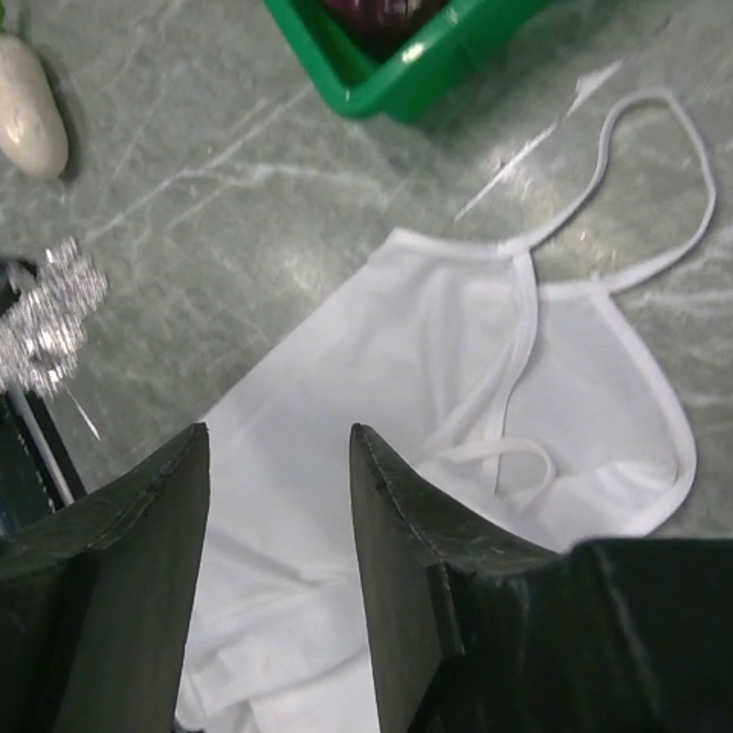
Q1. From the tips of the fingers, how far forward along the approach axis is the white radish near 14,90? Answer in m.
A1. approx. 0.36 m

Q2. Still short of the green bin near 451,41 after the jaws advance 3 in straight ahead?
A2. yes

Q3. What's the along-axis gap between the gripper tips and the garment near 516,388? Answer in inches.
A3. approx. 4 in

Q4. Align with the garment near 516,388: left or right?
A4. right

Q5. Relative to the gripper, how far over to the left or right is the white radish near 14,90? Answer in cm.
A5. left by 21 cm

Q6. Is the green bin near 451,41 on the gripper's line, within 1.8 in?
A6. no

